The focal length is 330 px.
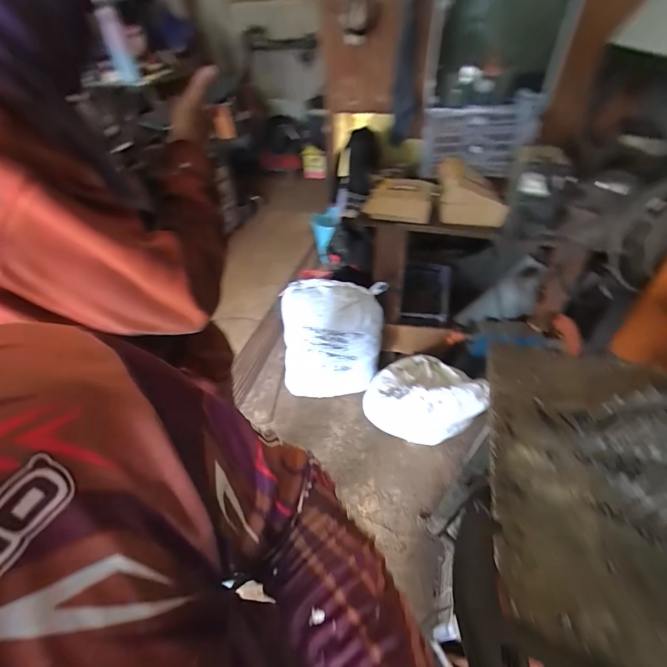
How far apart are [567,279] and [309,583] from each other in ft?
4.652

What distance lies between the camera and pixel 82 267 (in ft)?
1.107

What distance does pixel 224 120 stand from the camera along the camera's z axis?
2.418 meters

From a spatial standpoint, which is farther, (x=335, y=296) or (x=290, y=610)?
(x=335, y=296)

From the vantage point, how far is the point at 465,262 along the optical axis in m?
1.901

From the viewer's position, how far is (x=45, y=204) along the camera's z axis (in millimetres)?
295

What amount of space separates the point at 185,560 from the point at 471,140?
1.859 meters

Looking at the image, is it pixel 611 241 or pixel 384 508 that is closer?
pixel 611 241

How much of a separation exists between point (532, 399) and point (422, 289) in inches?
57.49

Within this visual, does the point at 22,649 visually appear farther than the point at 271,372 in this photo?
No

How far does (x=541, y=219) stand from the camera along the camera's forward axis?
114.1cm

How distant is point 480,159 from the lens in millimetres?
1484

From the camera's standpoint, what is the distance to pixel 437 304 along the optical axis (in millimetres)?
1942

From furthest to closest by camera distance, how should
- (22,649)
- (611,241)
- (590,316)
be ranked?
(590,316)
(611,241)
(22,649)

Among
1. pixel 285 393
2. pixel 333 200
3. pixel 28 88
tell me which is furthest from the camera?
pixel 333 200

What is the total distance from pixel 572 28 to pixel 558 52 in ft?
0.393

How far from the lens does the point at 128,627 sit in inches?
5.14

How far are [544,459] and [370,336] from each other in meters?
0.933

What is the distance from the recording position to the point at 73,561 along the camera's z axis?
12.3 cm

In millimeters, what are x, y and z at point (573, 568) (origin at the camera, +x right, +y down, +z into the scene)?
(275, 269, 382)

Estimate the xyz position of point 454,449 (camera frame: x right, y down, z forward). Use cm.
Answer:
(50.0, 48.2, 138.5)

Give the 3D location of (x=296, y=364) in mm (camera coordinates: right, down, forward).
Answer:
(-174, 142, 1551)

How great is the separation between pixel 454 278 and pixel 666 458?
5.426 ft
